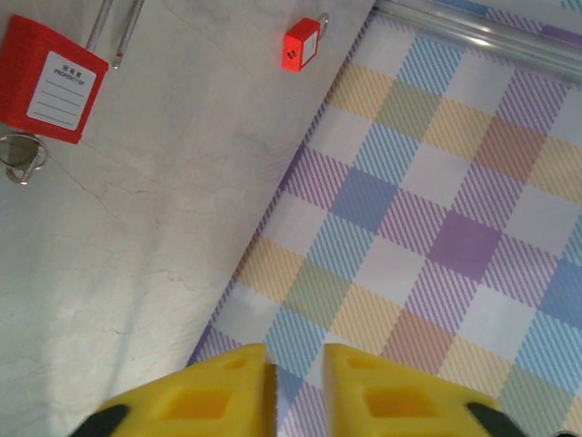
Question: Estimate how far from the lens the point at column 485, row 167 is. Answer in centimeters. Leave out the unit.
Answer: 62.6

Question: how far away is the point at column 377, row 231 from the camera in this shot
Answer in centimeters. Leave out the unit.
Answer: 64.0

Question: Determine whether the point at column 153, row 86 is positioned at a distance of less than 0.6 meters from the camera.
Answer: Yes.

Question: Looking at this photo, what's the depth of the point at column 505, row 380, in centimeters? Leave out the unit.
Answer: 56.9

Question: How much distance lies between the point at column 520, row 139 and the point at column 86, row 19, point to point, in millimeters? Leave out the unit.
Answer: 643

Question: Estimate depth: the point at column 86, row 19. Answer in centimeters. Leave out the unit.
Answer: 19.4

